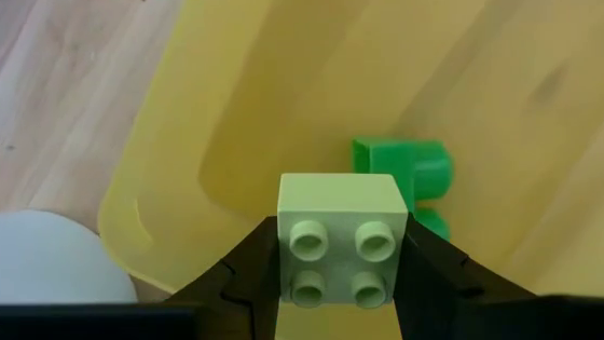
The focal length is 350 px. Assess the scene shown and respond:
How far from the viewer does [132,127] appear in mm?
178

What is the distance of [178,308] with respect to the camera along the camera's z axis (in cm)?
3.5

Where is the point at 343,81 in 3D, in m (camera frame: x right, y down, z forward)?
(0.020, -0.043, 0.170)

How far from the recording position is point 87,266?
0.165 m

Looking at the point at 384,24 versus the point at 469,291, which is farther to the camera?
the point at 384,24

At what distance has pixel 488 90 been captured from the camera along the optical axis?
0.168m

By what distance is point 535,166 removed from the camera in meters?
0.174

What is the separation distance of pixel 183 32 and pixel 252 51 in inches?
1.37

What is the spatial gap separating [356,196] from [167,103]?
0.123m

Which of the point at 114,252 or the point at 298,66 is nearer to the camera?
the point at 298,66

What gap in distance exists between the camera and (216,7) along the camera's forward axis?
0.542 feet

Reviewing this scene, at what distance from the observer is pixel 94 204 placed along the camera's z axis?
0.613ft

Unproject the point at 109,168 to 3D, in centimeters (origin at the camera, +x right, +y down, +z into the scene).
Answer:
(-10.2, -0.1, 18.3)

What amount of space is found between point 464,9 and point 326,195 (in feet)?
0.417

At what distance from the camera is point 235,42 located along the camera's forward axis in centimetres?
16.8

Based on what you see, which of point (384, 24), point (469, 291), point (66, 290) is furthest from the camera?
point (384, 24)

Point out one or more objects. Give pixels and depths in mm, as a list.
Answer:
- pale green four-stud block [341,241]: 89 mm
- white round cup [25,260]: 140 mm
- darker green block [415,176]: 149 mm

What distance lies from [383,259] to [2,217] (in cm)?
19.3
